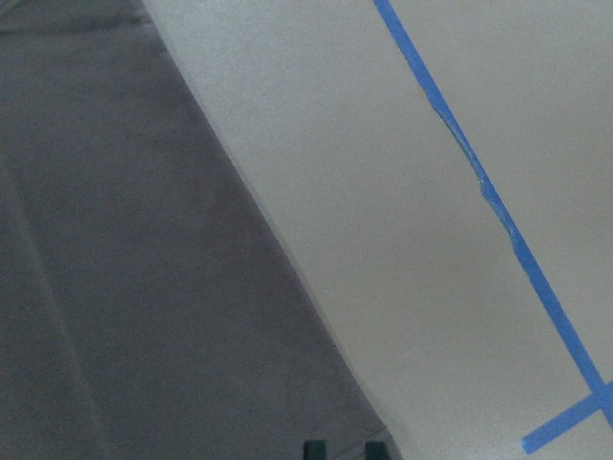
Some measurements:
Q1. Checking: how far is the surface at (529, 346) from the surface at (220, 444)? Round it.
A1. About 19 cm.

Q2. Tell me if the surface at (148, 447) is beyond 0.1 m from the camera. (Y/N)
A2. Y.

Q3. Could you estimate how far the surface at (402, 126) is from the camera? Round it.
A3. About 29 cm.

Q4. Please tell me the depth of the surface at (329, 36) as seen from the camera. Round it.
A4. About 29 cm.

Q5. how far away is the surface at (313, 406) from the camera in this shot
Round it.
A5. About 25 cm.

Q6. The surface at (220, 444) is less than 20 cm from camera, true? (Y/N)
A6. N.

